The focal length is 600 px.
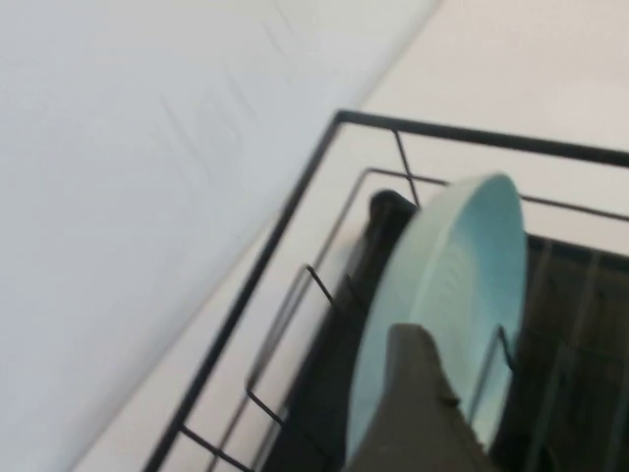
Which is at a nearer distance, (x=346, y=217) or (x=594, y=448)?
(x=594, y=448)

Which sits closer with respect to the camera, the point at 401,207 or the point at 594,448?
the point at 594,448

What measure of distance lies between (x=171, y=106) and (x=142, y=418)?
26.3 centimetres

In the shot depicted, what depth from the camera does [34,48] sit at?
0.348 metres

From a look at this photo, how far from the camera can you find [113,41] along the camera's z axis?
0.384 m

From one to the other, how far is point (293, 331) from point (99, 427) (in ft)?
0.585

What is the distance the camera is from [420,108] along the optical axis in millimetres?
576

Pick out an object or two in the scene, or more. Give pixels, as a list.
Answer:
- plate (442, 306)

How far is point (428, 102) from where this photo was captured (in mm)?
575

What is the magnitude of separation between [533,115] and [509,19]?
5.07 inches

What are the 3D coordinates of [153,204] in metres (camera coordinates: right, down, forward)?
(-0.124, -0.029, 0.457)

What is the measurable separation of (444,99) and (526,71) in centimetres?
7.5

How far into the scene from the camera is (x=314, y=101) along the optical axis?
0.555 metres

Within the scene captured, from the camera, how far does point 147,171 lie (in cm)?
44.2

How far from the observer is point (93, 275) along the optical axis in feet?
1.455

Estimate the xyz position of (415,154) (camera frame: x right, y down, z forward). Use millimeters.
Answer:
(90, -79, 545)

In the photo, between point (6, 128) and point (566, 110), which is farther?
point (566, 110)

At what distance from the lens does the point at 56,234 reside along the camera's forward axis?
1.332 ft
